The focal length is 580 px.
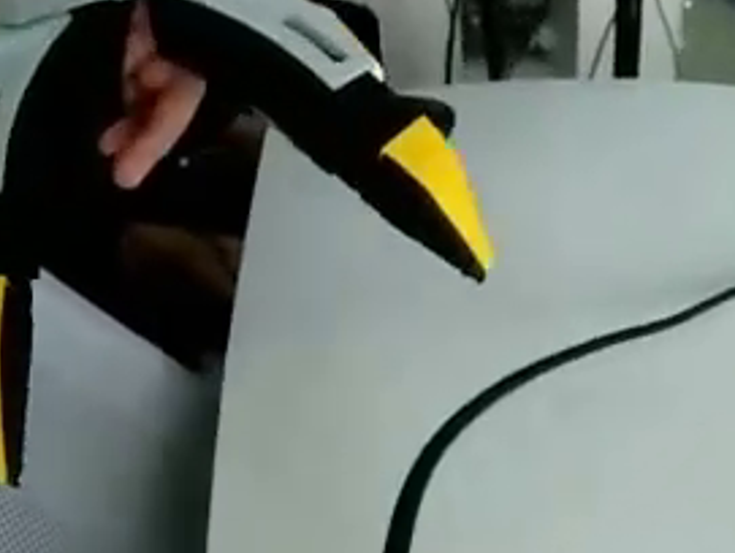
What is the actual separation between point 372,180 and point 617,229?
0.832 feet

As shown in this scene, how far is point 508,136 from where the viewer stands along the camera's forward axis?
0.457 m

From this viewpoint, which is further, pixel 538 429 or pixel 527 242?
pixel 527 242

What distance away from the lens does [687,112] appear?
1.552 feet

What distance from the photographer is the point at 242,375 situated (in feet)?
1.031

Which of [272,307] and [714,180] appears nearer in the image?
[272,307]

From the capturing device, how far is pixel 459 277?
1.130ft

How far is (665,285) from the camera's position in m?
0.319

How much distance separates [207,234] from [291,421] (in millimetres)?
485

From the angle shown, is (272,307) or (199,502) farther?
(272,307)

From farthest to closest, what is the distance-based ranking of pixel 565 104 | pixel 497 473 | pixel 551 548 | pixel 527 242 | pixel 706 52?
pixel 706 52, pixel 565 104, pixel 527 242, pixel 497 473, pixel 551 548

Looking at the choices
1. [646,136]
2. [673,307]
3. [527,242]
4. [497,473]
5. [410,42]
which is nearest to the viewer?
[497,473]

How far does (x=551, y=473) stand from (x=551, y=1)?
2096 mm

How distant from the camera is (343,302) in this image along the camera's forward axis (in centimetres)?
34.4

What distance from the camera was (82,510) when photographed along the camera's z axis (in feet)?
0.843

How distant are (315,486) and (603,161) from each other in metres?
0.328

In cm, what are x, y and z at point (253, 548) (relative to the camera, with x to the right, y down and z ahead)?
(-5.3, 12.3, 23.8)

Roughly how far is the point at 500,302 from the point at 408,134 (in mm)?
184

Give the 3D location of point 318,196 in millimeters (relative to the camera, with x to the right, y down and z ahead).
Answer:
(-36, -61, 428)

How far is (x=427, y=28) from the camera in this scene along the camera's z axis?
1.620 m

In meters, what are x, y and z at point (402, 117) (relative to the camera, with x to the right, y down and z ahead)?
(0.010, -0.047, 0.164)

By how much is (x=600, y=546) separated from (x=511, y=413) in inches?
3.16

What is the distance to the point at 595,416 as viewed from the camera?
0.864 ft
